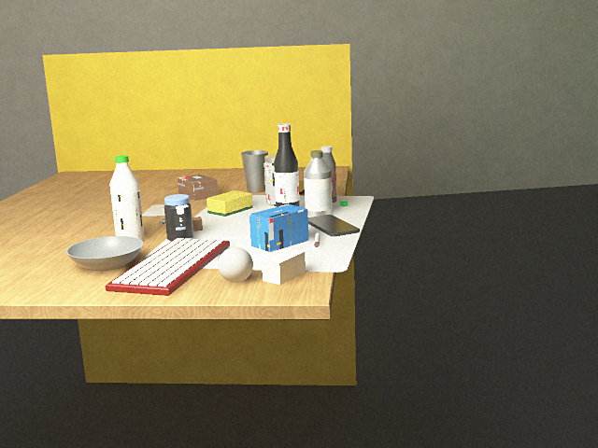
> Work out how far the phone at column 333, row 225 is from the camera's viewpoint.
A) 1.7m
B) 3.0m
A
> distance camera the bottle at column 318, row 186
A) 1.0m
B) 1.7m
B
> Could you estimate how much farther the spot at pixel column 452, row 5 is from the camera than the keyboard at column 168, row 267?
A) 5.5m
B) 8.3m
C) 3.6m
D) 2.4m
C
> The jar at column 178, row 217 closer than 3m to the lens?
A) No
B) Yes
B
> Is it the spot at pixel column 263, row 12 or the spot at pixel column 208, row 254 that's closer to the camera?
A) the spot at pixel column 263, row 12
B) the spot at pixel column 208, row 254
B
> Who is nearer to the camera, the spot at pixel column 261, row 153 or the spot at pixel column 179, row 195?
A) the spot at pixel column 261, row 153
B) the spot at pixel column 179, row 195
B
> Determine whether the spot at pixel column 270, row 195 is positioned at a distance of less than 1m from the camera.
A) Yes
B) No
B
> What's the distance from my viewpoint to the spot at pixel column 315, row 32?
A) 3.1m
B) 5.0m
B
